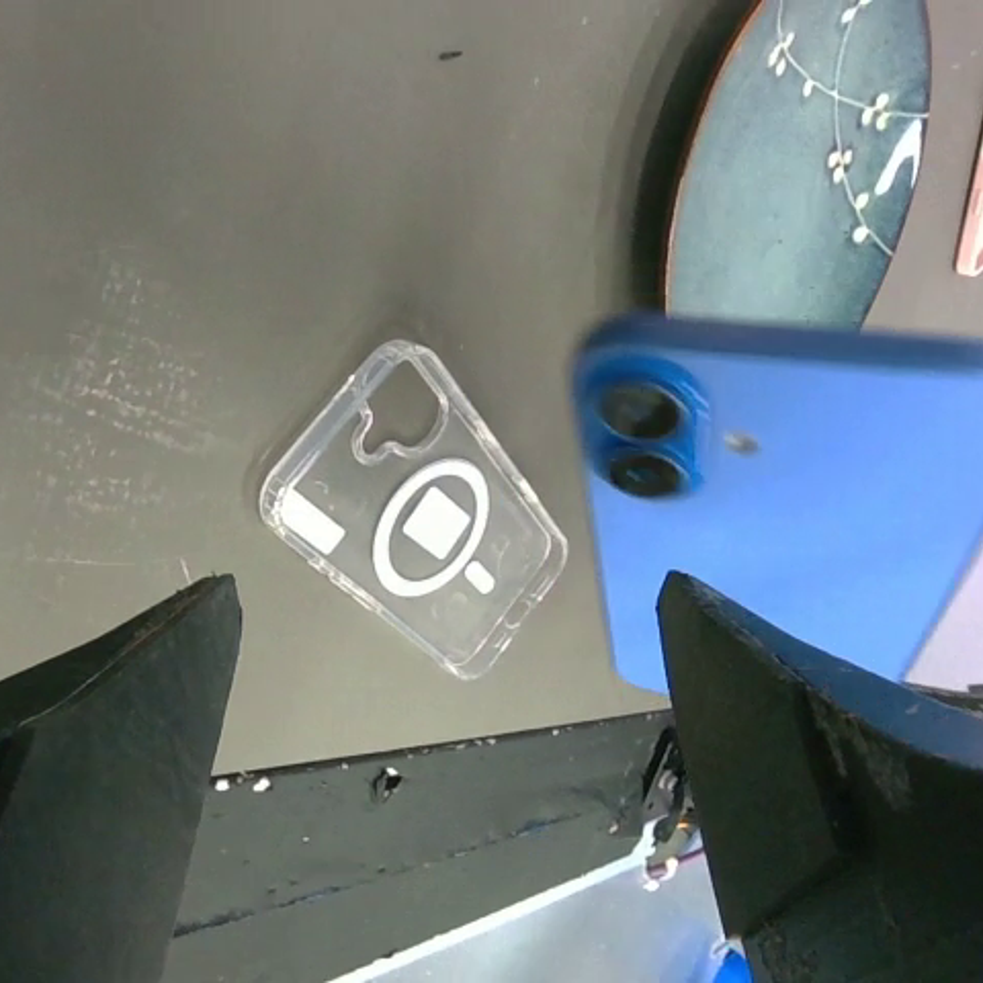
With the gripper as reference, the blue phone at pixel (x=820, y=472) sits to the right.
